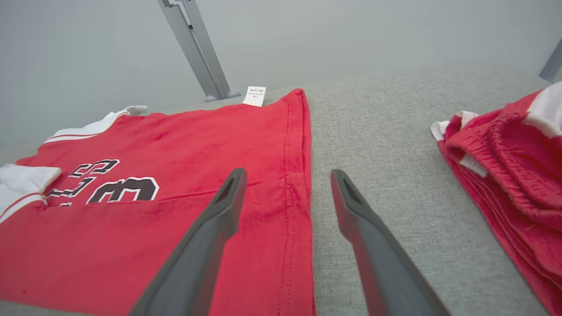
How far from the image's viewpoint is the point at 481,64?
0.934ft

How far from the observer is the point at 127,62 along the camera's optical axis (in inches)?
22.04

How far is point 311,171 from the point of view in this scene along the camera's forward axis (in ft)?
0.619

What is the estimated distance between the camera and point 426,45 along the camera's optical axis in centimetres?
54.6

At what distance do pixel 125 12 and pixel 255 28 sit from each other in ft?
0.980

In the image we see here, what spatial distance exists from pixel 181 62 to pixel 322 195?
566mm

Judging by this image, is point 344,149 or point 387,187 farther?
point 344,149

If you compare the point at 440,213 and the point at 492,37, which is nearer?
the point at 440,213

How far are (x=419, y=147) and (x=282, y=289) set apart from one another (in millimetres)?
160

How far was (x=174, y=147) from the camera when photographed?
24.8 centimetres

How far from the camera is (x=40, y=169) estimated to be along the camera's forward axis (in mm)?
254

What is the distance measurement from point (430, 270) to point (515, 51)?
2.581ft

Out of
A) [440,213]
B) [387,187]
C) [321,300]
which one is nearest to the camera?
[321,300]

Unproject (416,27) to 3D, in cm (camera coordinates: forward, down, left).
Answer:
(51.7, -31.7, -33.3)

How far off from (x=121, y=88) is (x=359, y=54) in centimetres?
66.4

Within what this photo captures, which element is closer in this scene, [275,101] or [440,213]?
[440,213]

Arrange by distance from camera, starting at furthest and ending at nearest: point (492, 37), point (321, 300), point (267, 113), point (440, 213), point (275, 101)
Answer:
point (492, 37), point (275, 101), point (267, 113), point (440, 213), point (321, 300)

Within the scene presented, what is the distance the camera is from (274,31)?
521 millimetres

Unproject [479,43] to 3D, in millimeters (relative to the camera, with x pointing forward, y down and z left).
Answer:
(540, -297, -520)

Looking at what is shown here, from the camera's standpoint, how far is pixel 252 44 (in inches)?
21.30

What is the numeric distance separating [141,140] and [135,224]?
132 mm

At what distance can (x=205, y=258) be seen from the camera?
65mm

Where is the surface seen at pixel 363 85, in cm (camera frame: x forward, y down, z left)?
(28.4, -9.4, -11.0)
